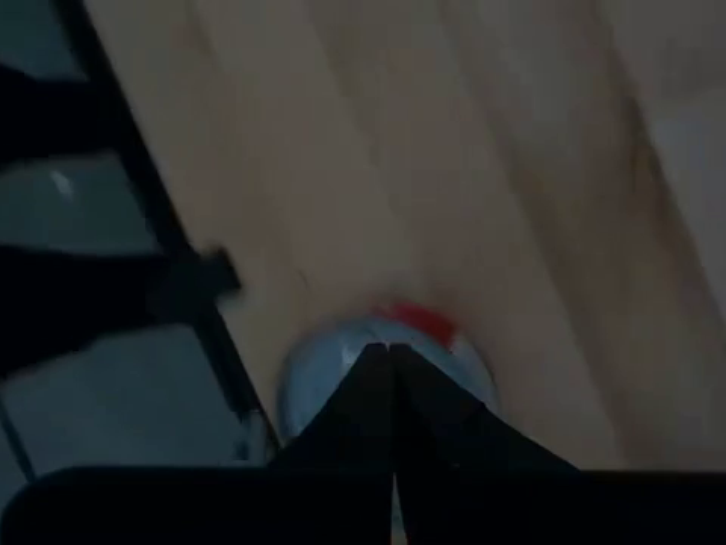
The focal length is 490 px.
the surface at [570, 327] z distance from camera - 18.7 cm
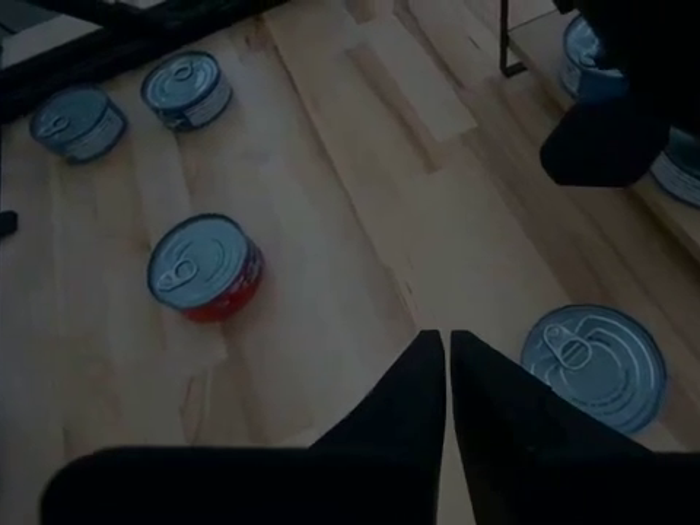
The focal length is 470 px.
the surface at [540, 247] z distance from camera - 35.3 cm
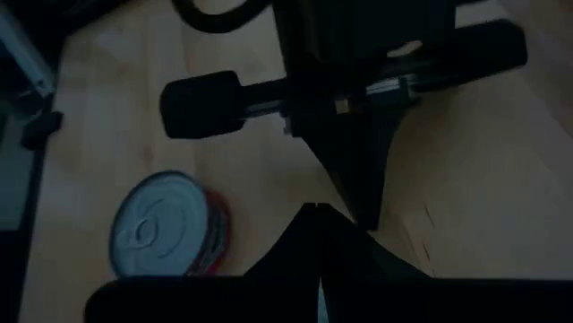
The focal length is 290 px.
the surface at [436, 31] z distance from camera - 10.0 cm
